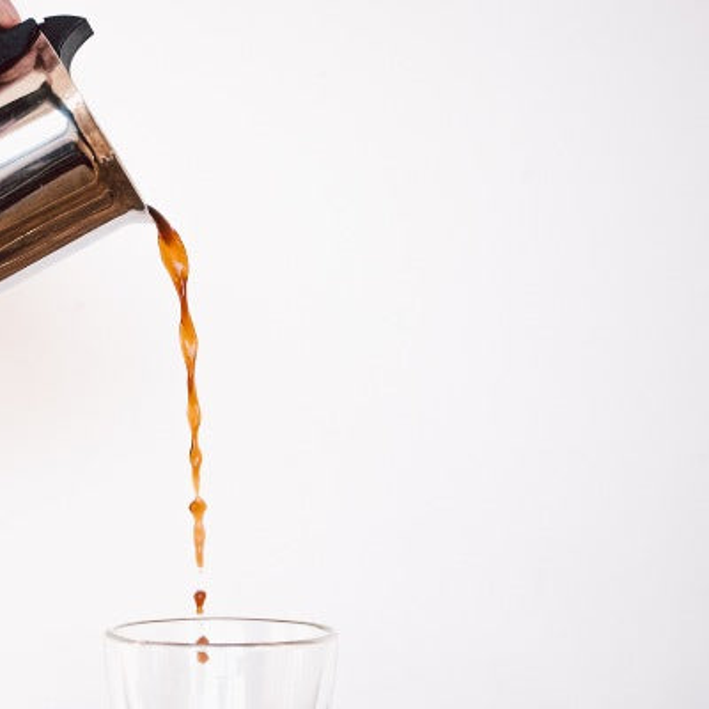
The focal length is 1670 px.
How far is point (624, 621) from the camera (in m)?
0.780
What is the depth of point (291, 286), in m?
0.772
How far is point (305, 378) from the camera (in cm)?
77.5
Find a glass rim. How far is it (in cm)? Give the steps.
Location: (218, 644)
Endpoints: (105, 633), (337, 633)
Span in the image = 337 − 105 = 232 px
True span ≈ 8.5 cm
Depth = focal length × true span / span in the image = 1670 × 8.5 / 232 = 61.2 cm
